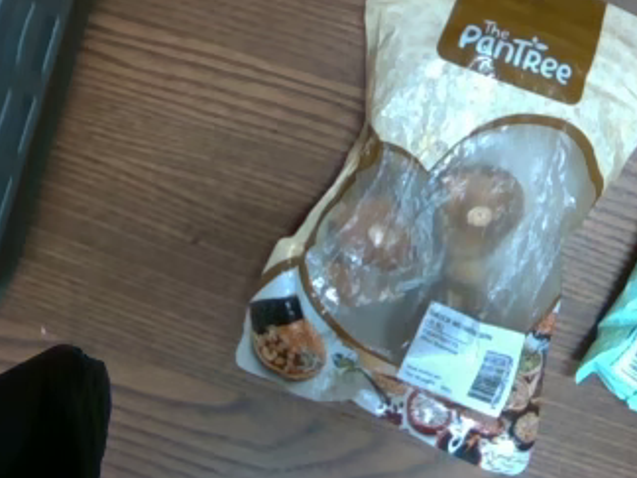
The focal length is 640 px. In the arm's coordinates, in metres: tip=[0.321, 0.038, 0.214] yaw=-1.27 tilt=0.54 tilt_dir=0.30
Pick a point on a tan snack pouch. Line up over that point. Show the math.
Tan snack pouch: pixel (400, 317)
Going straight down, the gripper lands at: (403, 270)
Error right in the image ≈ -0.001 m
Error up in the image ≈ -0.021 m
Image right, in the arm's axes = (cos(yaw), sin(yaw)) = (cos(-1.27), sin(-1.27)) = (0.296, -0.955)
Image up, in the arm's axes = (-sin(yaw), cos(yaw)) = (0.955, 0.296)
Move = error right × image right + error up × image up = -0.001 × (0.296, -0.955) + (-0.021) × (0.955, 0.296) = (-0.020, -0.005) m
Target = tip + move = (0.321, 0.038) + (-0.020, -0.005) = (0.301, 0.033) m
Length of the move = √((-0.020)² + (-0.005)²) = 0.021 m
Lined up already (within 0.02 m)? 0.021 ≥ 0.02, so no
